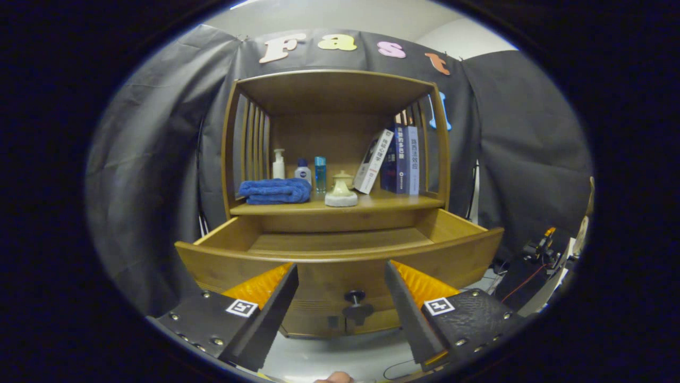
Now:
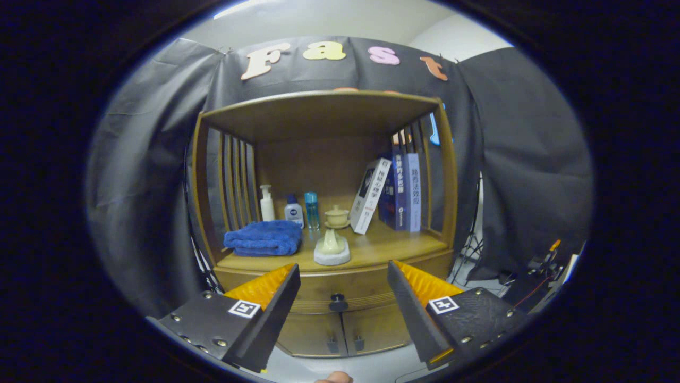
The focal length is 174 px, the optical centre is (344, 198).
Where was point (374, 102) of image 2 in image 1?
[382, 82]
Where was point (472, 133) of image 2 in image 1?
[470, 123]
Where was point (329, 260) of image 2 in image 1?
[339, 201]
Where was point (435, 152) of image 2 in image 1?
[432, 134]
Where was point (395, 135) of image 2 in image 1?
[398, 115]
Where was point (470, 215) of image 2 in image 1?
[465, 200]
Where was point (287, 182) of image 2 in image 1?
[298, 149]
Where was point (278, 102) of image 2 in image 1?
[305, 76]
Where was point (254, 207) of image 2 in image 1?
[266, 170]
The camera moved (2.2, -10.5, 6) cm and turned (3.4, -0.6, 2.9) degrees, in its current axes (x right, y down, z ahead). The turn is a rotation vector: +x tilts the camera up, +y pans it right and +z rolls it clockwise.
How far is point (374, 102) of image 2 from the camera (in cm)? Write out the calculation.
In image 1: (382, 82)
Lens distortion: too large to triangulate
Depth ≈ 32.6 cm
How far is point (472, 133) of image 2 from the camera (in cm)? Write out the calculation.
In image 1: (470, 123)
Lens distortion: too large to triangulate
Depth ≈ 77.3 cm
